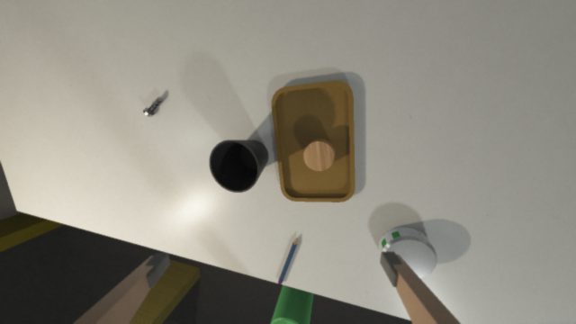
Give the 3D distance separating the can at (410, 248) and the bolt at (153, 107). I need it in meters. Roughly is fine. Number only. 0.54
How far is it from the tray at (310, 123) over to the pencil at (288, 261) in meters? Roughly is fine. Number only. 0.29
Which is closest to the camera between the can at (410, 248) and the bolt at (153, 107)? can
